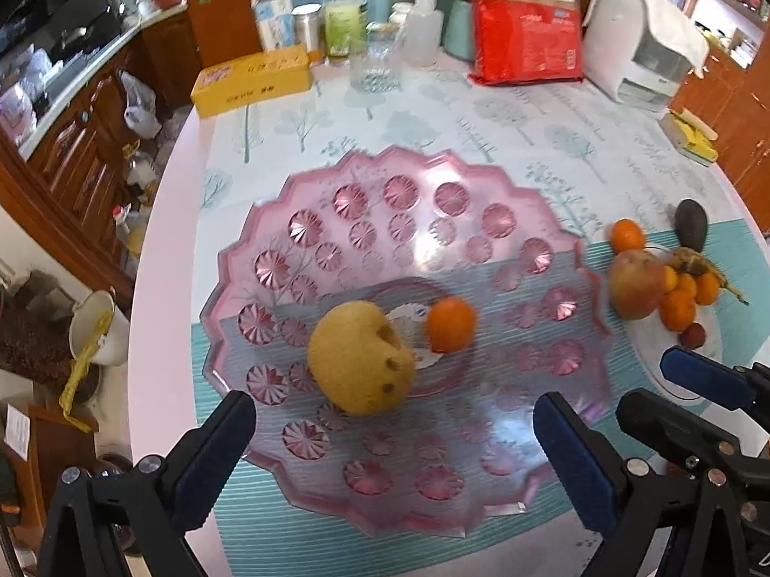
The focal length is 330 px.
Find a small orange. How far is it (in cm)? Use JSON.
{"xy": [451, 325], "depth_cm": 22.1}
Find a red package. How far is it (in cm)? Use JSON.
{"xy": [528, 41], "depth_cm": 37.9}
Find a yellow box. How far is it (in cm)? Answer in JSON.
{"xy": [253, 78], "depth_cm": 36.8}
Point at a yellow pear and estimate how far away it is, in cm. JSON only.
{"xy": [361, 359], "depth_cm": 18.0}
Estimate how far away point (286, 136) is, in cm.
36.1
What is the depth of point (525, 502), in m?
0.144
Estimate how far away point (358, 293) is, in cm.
26.7
